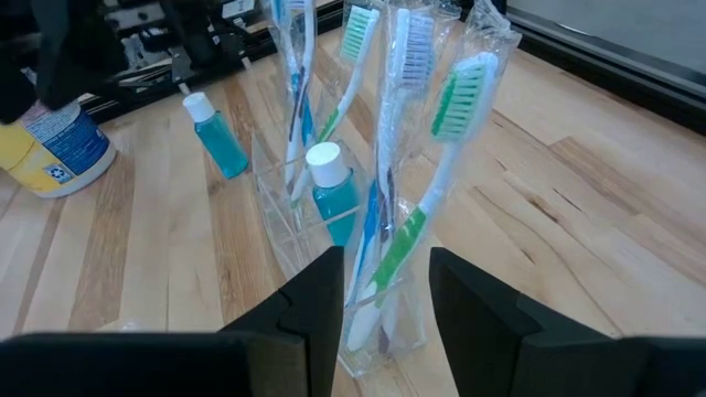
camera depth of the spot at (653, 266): 22.7 centimetres.
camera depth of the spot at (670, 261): 22.7 centimetres.
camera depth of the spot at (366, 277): 19.4 centimetres.
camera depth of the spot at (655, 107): 31.4 centimetres.
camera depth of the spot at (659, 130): 30.1 centimetres.
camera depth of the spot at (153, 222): 37.1 centimetres.
